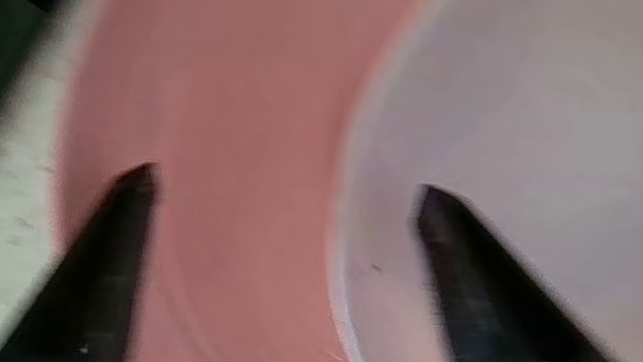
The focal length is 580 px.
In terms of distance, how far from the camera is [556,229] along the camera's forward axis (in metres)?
0.167

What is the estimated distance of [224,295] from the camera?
0.483 feet

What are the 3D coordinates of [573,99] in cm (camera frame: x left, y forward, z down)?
(-6.3, 16.0, -2.0)

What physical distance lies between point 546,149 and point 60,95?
123mm

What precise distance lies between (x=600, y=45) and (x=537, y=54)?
0.052 ft

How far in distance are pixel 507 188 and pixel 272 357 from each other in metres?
0.077

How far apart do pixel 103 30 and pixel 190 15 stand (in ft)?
0.064

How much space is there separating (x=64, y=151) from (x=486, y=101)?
0.104m

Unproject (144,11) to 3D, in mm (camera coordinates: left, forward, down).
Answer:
(39, 126, -37)

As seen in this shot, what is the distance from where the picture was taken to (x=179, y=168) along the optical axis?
5.38 inches

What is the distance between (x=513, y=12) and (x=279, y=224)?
0.248ft

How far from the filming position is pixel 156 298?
141mm

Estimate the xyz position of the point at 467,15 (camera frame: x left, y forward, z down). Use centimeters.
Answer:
(-3.4, 14.6, -3.9)

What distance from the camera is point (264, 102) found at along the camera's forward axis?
139 mm

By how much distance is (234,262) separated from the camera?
0.146m

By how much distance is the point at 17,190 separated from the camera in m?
0.131

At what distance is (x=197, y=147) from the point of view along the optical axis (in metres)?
0.137

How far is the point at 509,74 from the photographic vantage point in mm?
154
